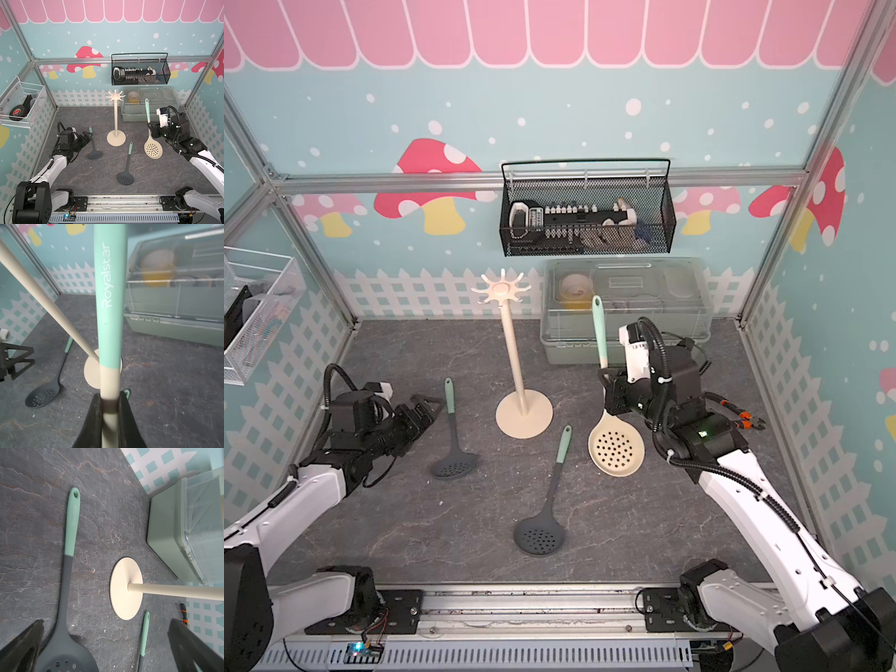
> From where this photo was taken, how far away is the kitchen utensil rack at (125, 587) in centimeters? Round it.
The depth at the kitchen utensil rack at (125, 587) is 31cm.
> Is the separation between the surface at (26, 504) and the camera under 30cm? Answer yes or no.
Yes
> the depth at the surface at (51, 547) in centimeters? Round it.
From the viewpoint of this photo, the surface at (51, 547) is 18cm away.
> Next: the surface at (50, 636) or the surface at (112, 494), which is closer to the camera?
Between the surface at (112, 494) and the surface at (50, 636), the nearer to the camera turns out to be the surface at (50, 636).
